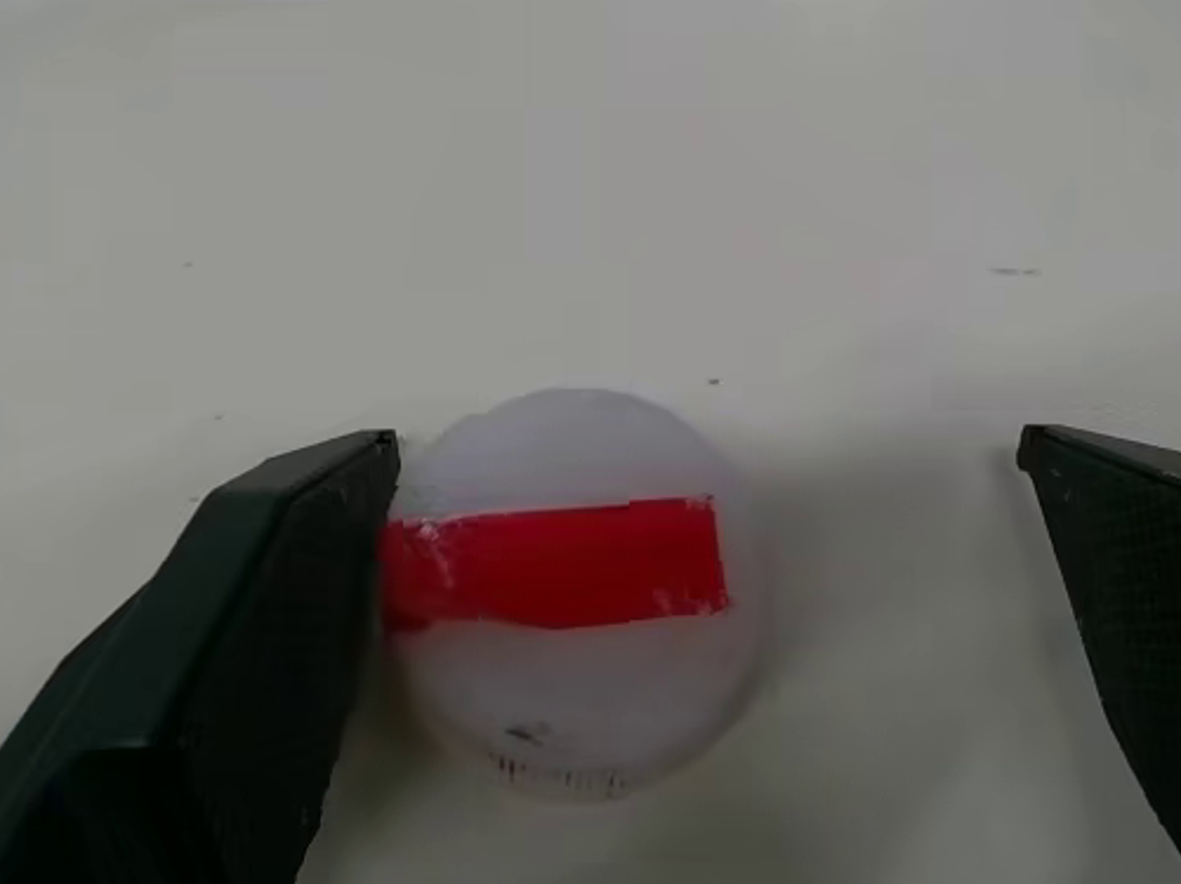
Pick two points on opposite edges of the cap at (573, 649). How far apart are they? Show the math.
Actual size ≈ 3.9 cm
Opposite edges: (573, 390), (573, 795)
Apparent size = 795 - 390 = 405 px
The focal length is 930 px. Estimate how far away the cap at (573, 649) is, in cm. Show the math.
Depth = focal length × actual size / apparent size = 930 × 3.9 / 405 = 9.0 cm
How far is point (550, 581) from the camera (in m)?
0.082
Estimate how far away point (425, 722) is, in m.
0.085
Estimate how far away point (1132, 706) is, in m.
0.081
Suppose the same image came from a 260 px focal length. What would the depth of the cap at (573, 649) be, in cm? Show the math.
Depth = focal length × actual size / apparent size = 260 × 3.9 / 405 = 2.5 cm
